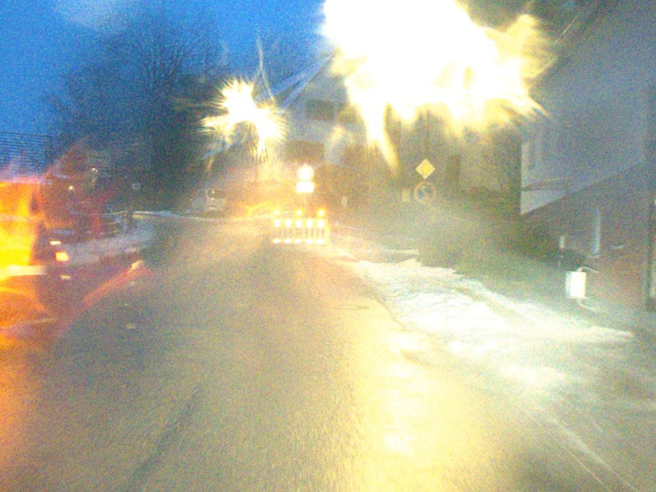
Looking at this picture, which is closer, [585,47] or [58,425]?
[58,425]

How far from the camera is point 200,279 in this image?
23.1 m

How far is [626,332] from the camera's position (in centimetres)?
1367

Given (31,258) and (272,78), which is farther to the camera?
(272,78)

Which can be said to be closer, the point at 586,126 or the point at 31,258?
the point at 31,258

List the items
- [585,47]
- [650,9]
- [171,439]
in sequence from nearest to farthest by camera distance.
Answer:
[171,439] < [650,9] < [585,47]

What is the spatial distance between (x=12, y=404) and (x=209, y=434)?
1962 millimetres

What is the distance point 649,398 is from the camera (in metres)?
8.78

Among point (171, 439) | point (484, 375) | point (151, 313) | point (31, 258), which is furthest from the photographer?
point (151, 313)

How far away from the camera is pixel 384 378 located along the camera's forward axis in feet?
32.3

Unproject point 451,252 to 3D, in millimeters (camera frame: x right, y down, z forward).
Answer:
(3090, 171, 25482)

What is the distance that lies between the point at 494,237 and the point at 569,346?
9304mm

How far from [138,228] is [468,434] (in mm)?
36112

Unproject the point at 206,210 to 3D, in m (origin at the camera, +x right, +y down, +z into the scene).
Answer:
(-8.71, -2.44, 73.65)

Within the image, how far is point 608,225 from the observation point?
17.2 meters

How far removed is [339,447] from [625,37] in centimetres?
1094

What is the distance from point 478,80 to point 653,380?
81.3 ft

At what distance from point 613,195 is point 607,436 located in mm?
10058

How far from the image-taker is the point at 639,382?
9797mm

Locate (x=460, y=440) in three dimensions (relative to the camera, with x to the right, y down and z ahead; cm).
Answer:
(94, 131, 726)

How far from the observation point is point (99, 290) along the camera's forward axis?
12.6 meters

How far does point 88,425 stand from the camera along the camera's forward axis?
7.58 m

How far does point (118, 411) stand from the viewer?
8.12 m
